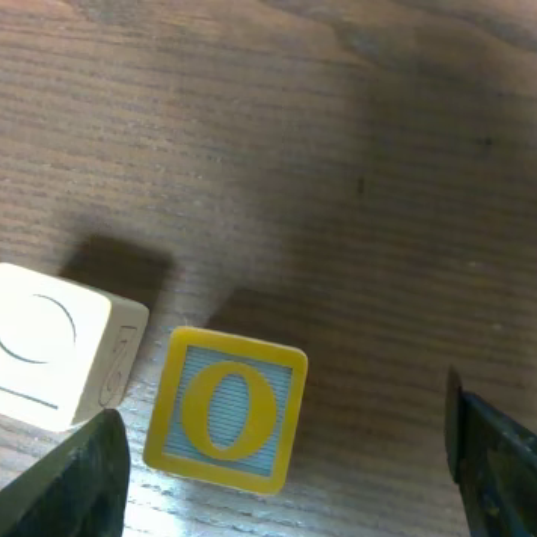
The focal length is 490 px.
Query: More than 6 centimetres wide: is that true of the block at <219, 439>? Yes or no?
Result: No.
